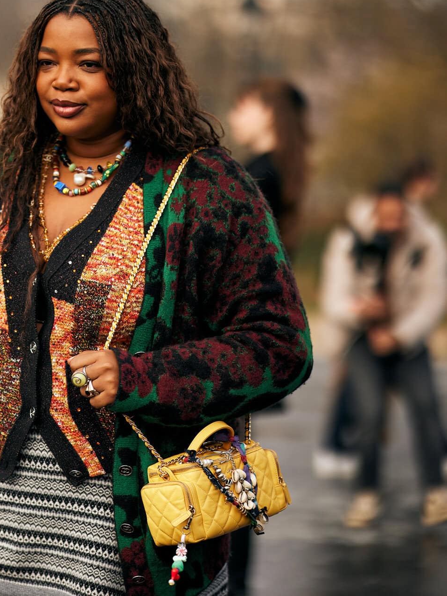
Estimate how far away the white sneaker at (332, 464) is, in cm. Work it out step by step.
Opposite edges: (311, 460), (357, 471)
Actual span parallel to the image plane ~ 30.0 cm
Span in pixels = sqrt((357 - 311)**2 + (471 - 460)**2) = 47 px
Focal length ~ 2570 px
Depth = focal length * actual span / span in pixels = 2570 * 30.0 / 47 = 1640.4 cm
